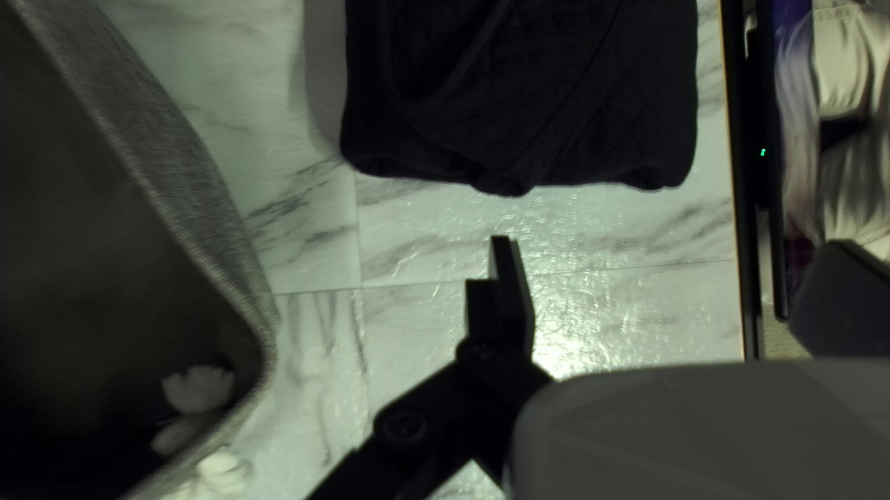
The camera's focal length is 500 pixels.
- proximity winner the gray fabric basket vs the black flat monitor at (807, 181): The gray fabric basket
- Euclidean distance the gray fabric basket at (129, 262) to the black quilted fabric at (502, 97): 24 cm
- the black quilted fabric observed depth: 26 cm
